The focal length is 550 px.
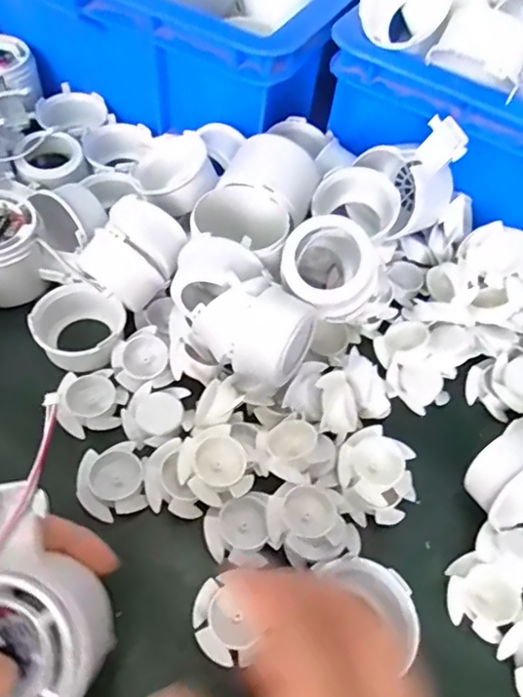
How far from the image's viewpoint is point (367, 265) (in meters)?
0.285

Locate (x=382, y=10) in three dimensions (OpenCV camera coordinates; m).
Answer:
(0.077, -0.217, 0.350)

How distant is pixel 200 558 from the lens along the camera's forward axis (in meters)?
0.281

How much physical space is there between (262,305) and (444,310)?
0.454 feet

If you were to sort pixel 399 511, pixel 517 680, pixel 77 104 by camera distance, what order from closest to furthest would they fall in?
pixel 517 680 < pixel 399 511 < pixel 77 104

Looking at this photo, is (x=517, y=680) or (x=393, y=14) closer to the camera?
(x=517, y=680)

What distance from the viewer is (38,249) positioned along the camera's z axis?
336mm

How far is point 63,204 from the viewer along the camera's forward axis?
0.351 metres

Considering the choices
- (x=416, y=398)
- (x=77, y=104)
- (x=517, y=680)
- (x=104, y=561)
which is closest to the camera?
(x=104, y=561)

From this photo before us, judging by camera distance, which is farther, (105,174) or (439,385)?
(105,174)

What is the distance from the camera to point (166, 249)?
1.038 feet

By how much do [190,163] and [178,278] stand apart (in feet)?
0.295

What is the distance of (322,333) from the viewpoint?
1.180 feet

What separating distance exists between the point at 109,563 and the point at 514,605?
0.199 meters

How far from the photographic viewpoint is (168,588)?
27.3 centimetres

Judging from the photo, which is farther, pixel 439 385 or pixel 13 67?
pixel 13 67

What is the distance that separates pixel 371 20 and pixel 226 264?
0.190m

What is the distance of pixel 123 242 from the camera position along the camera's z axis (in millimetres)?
314

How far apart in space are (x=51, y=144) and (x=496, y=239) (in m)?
0.324

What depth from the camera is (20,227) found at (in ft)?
1.082

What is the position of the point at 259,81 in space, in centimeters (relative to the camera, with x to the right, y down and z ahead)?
(-0.2, -16.8, 34.3)

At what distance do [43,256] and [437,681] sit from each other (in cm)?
32.2

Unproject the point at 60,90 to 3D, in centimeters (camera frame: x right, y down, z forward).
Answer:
(-16.2, -20.8, 44.0)
